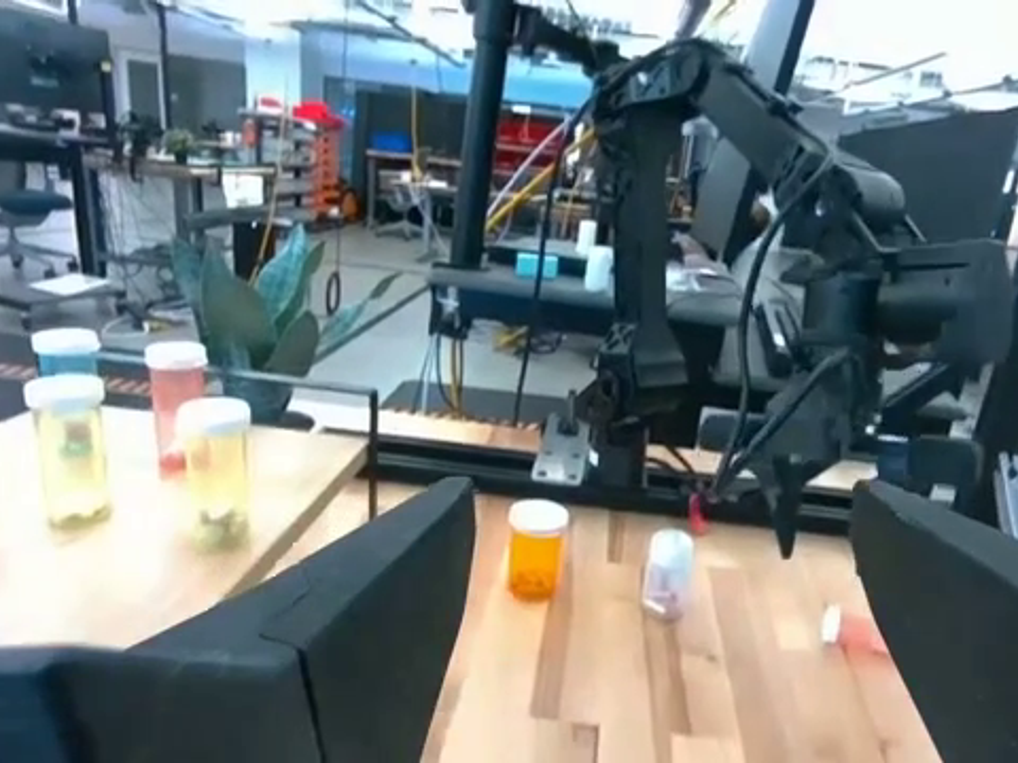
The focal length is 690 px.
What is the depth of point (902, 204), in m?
0.463
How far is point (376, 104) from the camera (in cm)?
457.8
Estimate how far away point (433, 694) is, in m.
0.089
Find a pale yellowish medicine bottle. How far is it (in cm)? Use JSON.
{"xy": [208, 424], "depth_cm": 27.5}
